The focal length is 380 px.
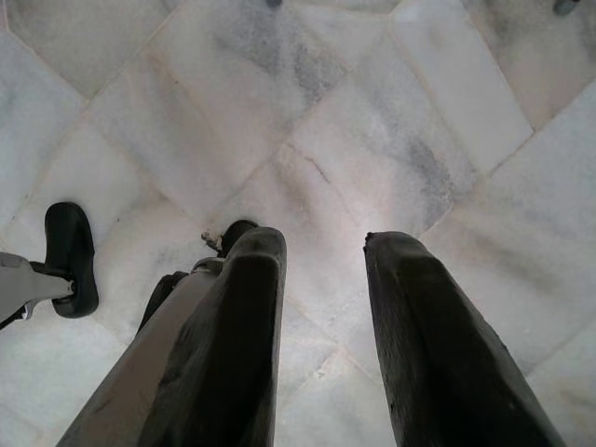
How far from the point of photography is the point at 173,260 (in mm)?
643

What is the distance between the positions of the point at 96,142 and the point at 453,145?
0.599m

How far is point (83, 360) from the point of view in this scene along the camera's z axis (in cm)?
66.4

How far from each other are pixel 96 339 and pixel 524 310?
30.09 inches

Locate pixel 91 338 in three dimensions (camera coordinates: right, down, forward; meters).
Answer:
(-0.362, 0.211, 0.659)

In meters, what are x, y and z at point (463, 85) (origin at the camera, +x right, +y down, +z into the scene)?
(0.277, -0.223, 0.621)

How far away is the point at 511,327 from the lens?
673 mm

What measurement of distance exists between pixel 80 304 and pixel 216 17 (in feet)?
1.715

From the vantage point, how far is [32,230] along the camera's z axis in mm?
638

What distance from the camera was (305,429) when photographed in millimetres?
677

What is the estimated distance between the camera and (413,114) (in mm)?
624

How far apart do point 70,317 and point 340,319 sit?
455mm

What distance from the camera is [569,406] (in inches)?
27.11

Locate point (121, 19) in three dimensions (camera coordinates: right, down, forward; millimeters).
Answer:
(-285, -325, 608)

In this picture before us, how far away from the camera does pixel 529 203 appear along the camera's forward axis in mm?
649

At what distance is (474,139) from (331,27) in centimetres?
30.4

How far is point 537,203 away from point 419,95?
0.922ft

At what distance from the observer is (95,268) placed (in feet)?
2.110
